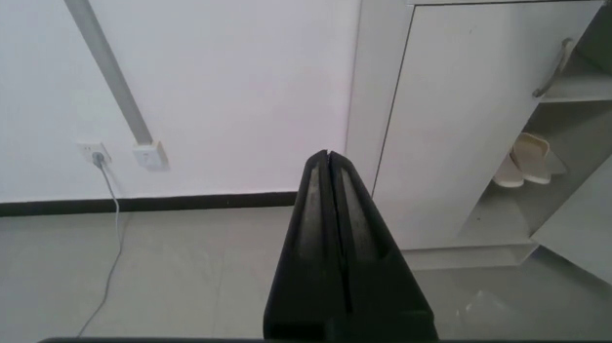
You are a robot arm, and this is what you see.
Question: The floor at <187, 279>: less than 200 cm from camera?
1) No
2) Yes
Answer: 2) Yes

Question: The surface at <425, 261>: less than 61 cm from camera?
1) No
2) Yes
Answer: 1) No

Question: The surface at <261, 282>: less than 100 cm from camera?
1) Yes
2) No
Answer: 1) Yes

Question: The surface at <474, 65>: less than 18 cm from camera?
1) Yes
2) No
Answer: 2) No

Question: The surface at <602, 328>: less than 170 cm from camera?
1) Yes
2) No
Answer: 1) Yes

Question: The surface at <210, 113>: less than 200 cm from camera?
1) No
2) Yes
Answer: 2) Yes

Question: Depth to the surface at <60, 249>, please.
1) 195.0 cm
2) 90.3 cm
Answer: 2) 90.3 cm

